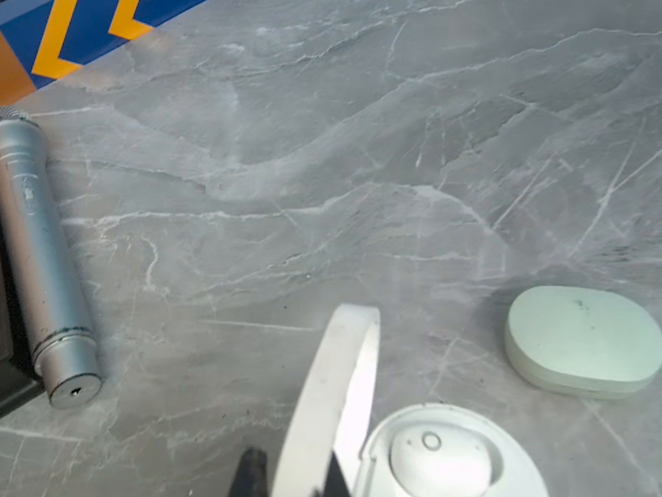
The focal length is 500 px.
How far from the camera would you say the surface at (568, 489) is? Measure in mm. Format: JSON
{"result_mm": 220}

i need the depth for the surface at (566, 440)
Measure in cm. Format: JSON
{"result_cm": 23.0}

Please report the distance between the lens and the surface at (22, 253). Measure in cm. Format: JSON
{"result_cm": 27.8}

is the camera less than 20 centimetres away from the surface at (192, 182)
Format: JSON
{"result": false}

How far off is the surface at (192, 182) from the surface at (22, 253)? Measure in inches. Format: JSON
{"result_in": 4.4}

